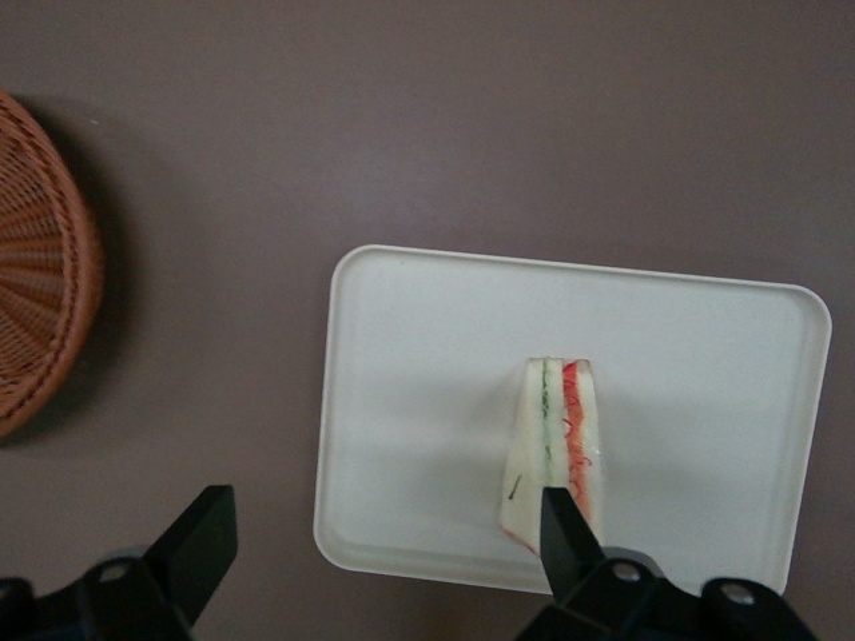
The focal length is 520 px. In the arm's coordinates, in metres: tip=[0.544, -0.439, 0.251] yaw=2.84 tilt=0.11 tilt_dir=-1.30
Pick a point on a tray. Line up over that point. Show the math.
Tray: pixel (708, 363)
Spot straight below the gripper: (433, 370)
Offset right in the picture ≈ 0.212 m
Offset up in the picture ≈ 0.004 m
Picture right, in the arm's axes = (cos(yaw), sin(yaw)) = (cos(2.84), sin(2.84)) = (-0.955, 0.297)
Picture up, in the arm's axes = (-sin(yaw), cos(yaw)) = (-0.297, -0.955)
Move = offset right × picture right + offset up × picture up = 0.212 × (-0.955, 0.297) + 0.004 × (-0.297, -0.955) = (-0.204, 0.059) m
New position = tip + move = (0.544, -0.439) + (-0.204, 0.059) = (0.340, -0.380) m
Length of the move = √((-0.204)² + 0.059²) = 0.212 m
Already lined up (within 0.02 m)? 0.212 ≥ 0.02, so no
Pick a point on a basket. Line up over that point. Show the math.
Basket: pixel (51, 259)
Spot straight below the gripper: (433, 370)
Offset right in the picture ≈ -0.300 m
Offset up in the picture ≈ 0.093 m
Picture right, in the arm's axes = (cos(yaw), sin(yaw)) = (cos(2.84), sin(2.84)) = (-0.955, 0.297)
Picture up, in the arm's axes = (-sin(yaw), cos(yaw)) = (-0.297, -0.955)
Move = offset right × picture right + offset up × picture up = -0.300 × (-0.955, 0.297) + 0.093 × (-0.297, -0.955) = (0.259, -0.178) m
New position = tip + move = (0.544, -0.439) + (0.259, -0.178) = (0.803, -0.617) m
Length of the move = √(0.259² + (-0.178)²) = 0.314 m
Already lined up (within 0.02 m)? 0.314 ≥ 0.02, so no
